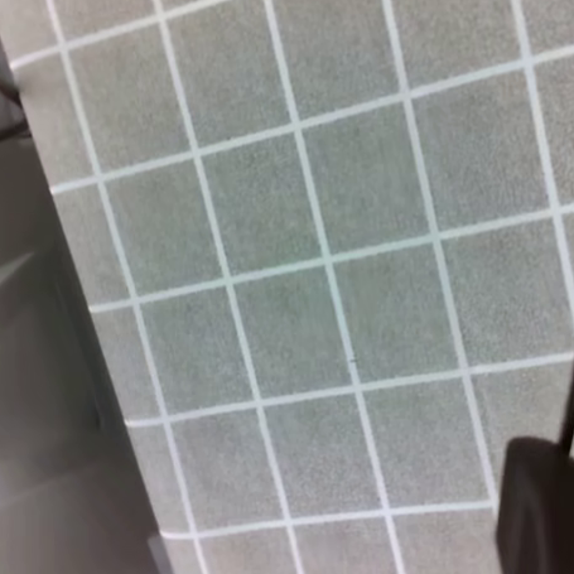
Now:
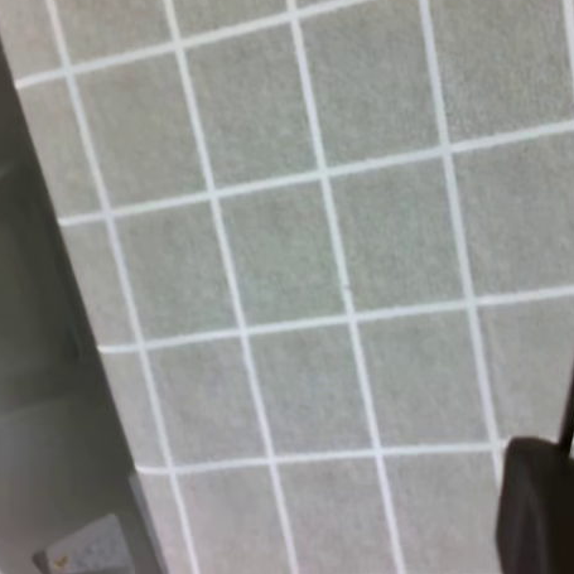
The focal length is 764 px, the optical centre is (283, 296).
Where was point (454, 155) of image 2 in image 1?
[443, 242]
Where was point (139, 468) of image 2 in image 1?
[164, 534]
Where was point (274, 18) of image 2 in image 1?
[279, 129]
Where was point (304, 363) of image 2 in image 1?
[316, 431]
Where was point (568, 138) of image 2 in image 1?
[543, 224]
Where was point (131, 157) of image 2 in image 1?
[155, 249]
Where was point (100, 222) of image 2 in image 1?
[128, 308]
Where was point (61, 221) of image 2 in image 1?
[92, 308]
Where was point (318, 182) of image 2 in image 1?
[323, 268]
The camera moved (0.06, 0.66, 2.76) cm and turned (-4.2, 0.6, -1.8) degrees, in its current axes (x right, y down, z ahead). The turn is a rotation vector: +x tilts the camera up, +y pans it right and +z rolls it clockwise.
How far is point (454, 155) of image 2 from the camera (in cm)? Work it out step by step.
Same point in image 1: (443, 242)
Lens distortion: small
Without the rotation = (443, 242) rotated by (4.2, -0.6, 1.8) degrees = (438, 190)
Parallax in y = 190 − 155 = 35 px
Pixels from centre = 190 − 296 = -106 px
Depth = (focal length × move down − pixels from centre × move ahead) / parallax = (764 × 0.66 − (-106) × 2.76) / 35 = (504.24 − (-292.56)) / 35 = 796.8 / 35 = 22.8 cm
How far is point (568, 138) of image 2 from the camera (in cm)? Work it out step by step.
Same point in image 1: (543, 224)
Lens distortion: small
Without the rotation = (543, 224) rotated by (4.2, -0.6, 1.8) degrees = (539, 176)
Parallax in y = 176 − 138 = 38 px
Pixels from centre = 176 − 296 = -120 px
Depth = (focal length × move down − pixels from centre × move ahead) / parallax = (764 × 0.66 − (-120) × 2.76) / 38 = (504.24 − (-331.2)) / 38 = 835.44 / 38 = 22.0 cm
